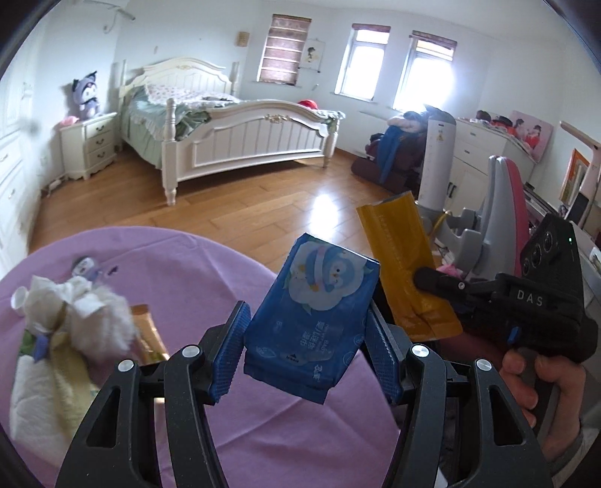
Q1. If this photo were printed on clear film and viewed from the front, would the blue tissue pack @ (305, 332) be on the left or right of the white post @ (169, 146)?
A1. right

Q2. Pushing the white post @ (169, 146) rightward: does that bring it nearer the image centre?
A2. yes

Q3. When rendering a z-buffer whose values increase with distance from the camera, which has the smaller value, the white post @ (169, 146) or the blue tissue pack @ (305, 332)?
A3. the blue tissue pack

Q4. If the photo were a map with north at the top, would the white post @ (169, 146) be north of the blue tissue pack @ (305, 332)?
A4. yes

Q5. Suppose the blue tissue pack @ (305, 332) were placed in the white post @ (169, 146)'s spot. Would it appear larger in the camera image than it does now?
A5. no

